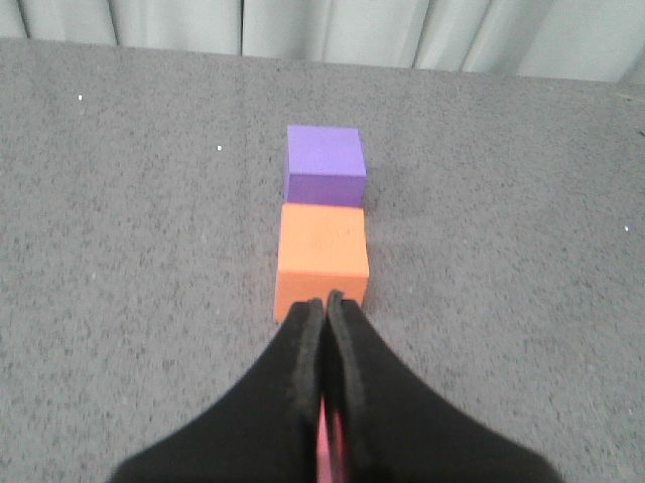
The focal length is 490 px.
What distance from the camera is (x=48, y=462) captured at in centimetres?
27.9

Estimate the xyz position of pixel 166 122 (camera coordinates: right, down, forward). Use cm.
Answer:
(-15.6, -9.7, 49.6)

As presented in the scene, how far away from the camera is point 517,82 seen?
24.69 inches

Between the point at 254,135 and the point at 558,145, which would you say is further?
the point at 558,145

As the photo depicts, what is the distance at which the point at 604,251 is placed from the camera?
44.1 cm

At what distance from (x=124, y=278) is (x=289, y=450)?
337 millimetres

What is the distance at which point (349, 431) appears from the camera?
0.241 ft

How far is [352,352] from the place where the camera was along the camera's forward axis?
0.09 m

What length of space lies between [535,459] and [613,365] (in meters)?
0.36

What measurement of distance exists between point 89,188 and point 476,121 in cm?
40.4

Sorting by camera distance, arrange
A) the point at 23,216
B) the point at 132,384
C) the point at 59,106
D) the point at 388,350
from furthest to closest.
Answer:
the point at 59,106
the point at 23,216
the point at 132,384
the point at 388,350

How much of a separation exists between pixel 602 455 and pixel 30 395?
358 mm

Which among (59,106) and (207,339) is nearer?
(207,339)

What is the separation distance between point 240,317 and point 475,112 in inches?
14.68

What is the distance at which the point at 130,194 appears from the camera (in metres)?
0.42

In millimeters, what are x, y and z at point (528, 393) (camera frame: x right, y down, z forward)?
(140, 120, 340)

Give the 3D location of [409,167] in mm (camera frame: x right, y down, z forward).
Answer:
(86, -51, 491)

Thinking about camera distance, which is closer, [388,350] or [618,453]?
[388,350]

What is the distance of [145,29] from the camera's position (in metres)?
0.58

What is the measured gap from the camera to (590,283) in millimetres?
414

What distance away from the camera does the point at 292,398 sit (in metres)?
0.07

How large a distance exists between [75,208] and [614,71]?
2.175 feet

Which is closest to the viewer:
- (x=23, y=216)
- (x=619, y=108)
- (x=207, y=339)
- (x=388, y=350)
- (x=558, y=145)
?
(x=388, y=350)
